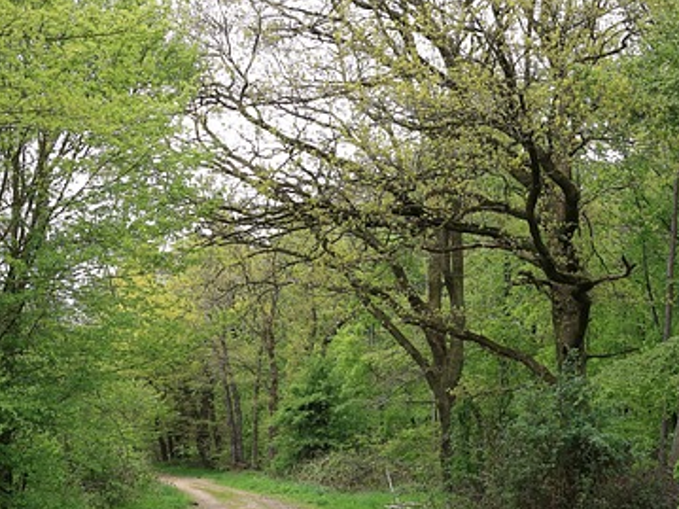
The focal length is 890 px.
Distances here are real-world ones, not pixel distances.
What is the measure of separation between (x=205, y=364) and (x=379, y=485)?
17.0 meters

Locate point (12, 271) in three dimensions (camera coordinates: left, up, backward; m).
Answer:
(4.03, -0.21, -11.22)

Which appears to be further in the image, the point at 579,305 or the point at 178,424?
the point at 178,424

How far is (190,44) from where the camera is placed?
14.7 m

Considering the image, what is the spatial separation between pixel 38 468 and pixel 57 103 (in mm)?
5283

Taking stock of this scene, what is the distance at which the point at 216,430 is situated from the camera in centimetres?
5022

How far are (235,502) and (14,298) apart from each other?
54.9ft

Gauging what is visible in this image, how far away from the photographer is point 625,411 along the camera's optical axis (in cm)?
1914

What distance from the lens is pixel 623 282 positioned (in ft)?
61.9

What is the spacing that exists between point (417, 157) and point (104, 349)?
5.64m

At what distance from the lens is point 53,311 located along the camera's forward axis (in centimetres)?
1176

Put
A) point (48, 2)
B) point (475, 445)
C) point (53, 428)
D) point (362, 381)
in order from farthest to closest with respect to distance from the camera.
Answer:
point (362, 381) → point (475, 445) → point (53, 428) → point (48, 2)

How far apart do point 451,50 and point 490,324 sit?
8.97 metres

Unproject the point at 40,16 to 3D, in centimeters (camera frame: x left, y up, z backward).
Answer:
(281, 224, -854)

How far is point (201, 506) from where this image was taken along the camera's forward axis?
25497mm

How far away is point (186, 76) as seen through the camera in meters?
14.2

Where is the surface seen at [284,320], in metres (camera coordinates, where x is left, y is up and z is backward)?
(2.26, -2.76, -37.22)

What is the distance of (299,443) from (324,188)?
68.1 feet

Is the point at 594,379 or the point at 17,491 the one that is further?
the point at 594,379

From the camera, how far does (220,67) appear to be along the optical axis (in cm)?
1624

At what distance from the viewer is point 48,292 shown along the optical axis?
37.8 ft

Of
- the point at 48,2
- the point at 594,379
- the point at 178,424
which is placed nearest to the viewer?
the point at 48,2
